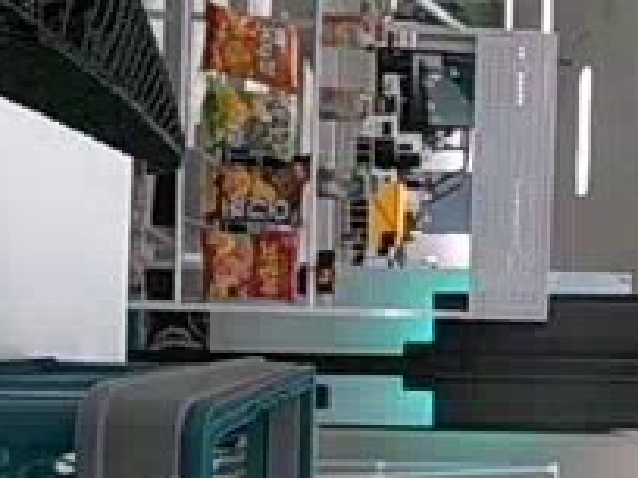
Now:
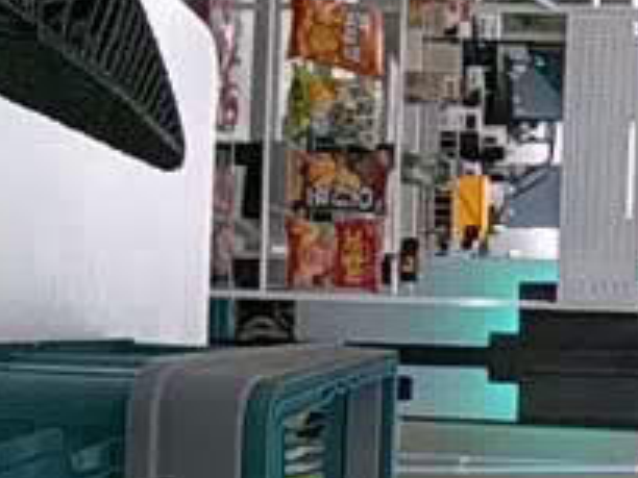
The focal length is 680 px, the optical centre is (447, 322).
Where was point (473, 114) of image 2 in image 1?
[389, 120]
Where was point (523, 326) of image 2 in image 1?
[437, 335]
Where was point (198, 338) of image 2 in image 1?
[117, 355]
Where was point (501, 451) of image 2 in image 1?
[415, 456]
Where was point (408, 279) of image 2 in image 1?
[324, 291]
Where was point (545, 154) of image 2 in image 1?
[461, 161]
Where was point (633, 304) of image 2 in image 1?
[540, 314]
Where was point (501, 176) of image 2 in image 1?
[418, 183]
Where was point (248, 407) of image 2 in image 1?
[185, 424]
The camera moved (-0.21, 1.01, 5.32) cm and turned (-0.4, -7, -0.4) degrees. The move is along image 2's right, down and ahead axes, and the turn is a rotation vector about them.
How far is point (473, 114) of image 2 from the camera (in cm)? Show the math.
In image 1: (389, 120)
Lens distortion: small
Corrected for the turn = (389, 120) rotated by (0.4, 7, 0.4) degrees = (474, 115)
Disparity in x = 474 - 473 = 1 px, too small to triangulate
Depth by eye: about 592.4 cm
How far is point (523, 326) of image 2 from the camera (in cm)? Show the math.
In image 1: (437, 335)
Lens distortion: small
Corrected for the turn = (437, 335) rotated by (0.4, 7, 0.4) degrees = (520, 331)
Disparity in y = 331 - 326 = 5 px, too small to triangulate
Depth by eye: about 157.0 cm
